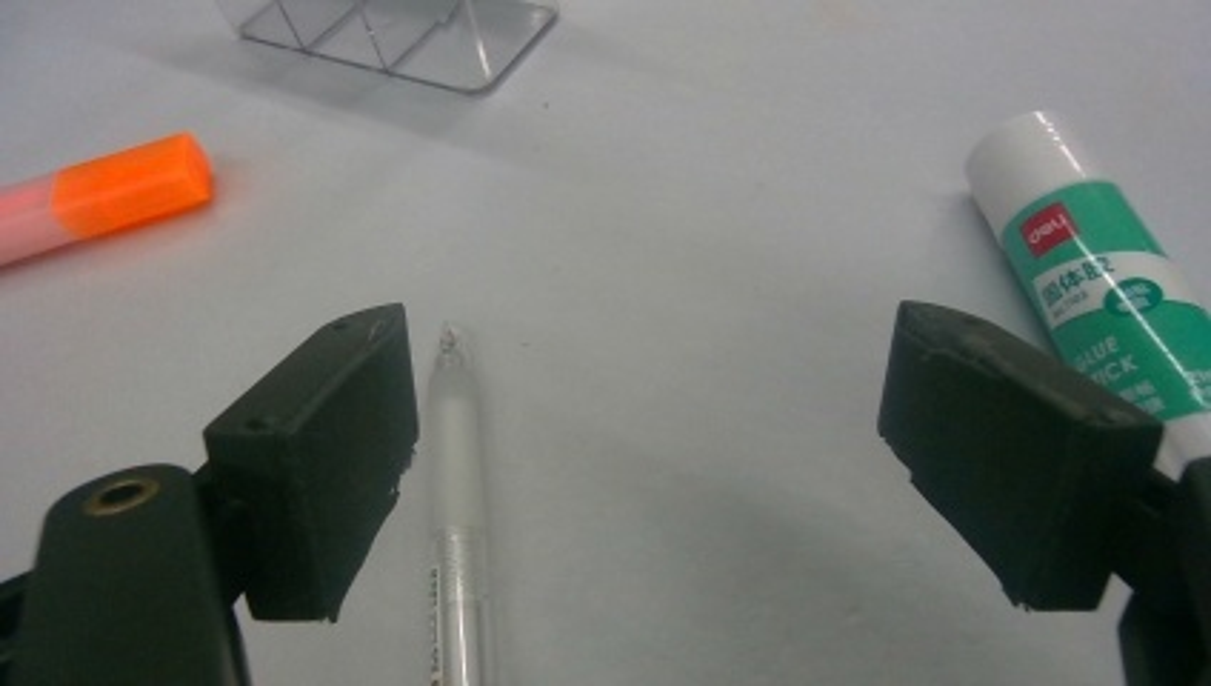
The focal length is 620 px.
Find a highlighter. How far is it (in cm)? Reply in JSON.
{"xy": [141, 184], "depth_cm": 18.5}
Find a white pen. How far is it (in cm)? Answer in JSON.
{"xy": [464, 658], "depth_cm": 11.5}
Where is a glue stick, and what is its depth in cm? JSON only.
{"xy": [1121, 310], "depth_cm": 12.4}
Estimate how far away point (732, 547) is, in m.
0.127
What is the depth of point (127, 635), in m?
0.047
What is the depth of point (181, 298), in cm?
17.7
